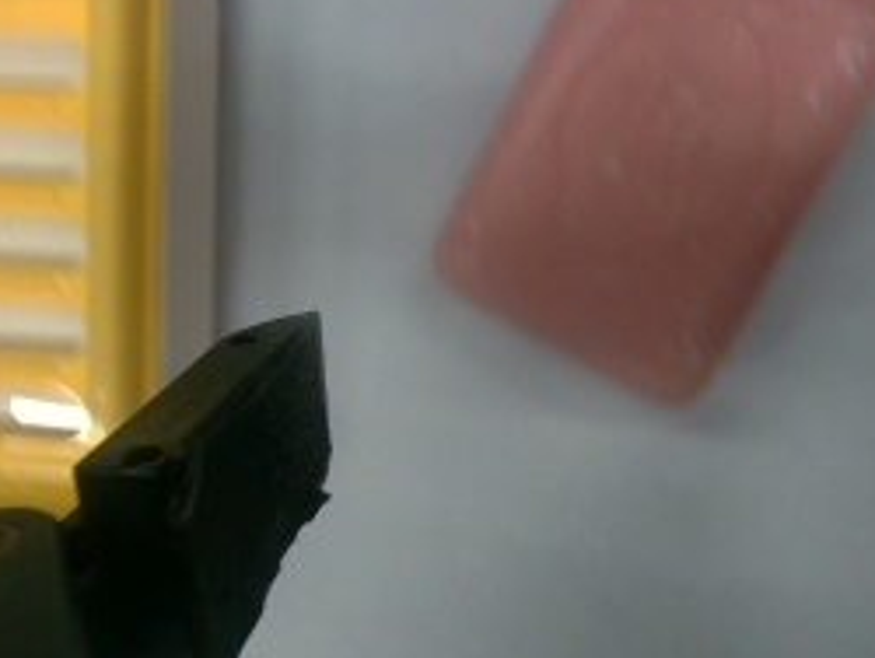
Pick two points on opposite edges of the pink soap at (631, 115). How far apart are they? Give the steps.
True span ≈ 5.1 cm
Endpoints: (528, 57), (803, 212)
Span in the image = √((803 - 528)² + (212 - 57)²) = 316 px
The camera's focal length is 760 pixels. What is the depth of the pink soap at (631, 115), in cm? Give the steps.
Depth = focal length · true span / span in the image = 760 · 5.1 / 316 = 12.3 cm
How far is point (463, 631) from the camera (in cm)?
16.5
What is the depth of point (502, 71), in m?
0.150
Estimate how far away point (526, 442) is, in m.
0.158
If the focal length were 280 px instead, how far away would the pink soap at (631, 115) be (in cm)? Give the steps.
Depth = focal length · true span / span in the image = 280 · 5.1 / 316 = 4.5 cm
